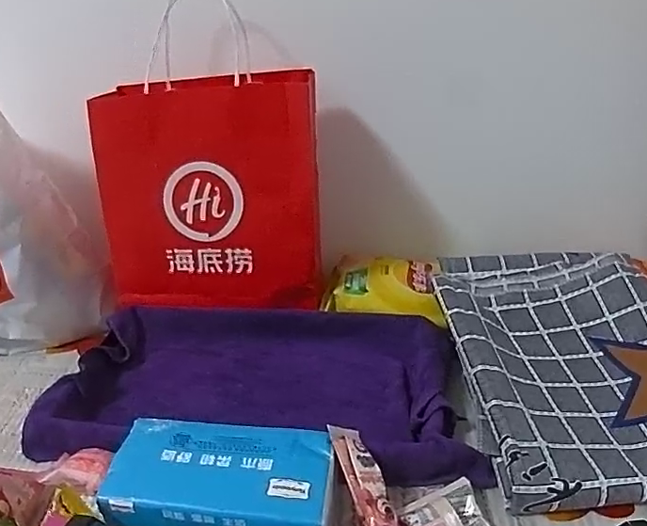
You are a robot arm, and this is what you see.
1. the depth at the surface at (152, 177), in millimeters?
Estimated at 568 mm.
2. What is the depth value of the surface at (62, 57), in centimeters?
Around 63.3 cm.
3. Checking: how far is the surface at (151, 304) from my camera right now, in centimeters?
It's roughly 62.6 cm from the lens.
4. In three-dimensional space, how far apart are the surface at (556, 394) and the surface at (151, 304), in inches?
Estimated: 17.0 in.
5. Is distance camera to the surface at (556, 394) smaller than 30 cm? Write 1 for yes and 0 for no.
0
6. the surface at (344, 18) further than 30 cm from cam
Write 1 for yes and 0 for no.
1
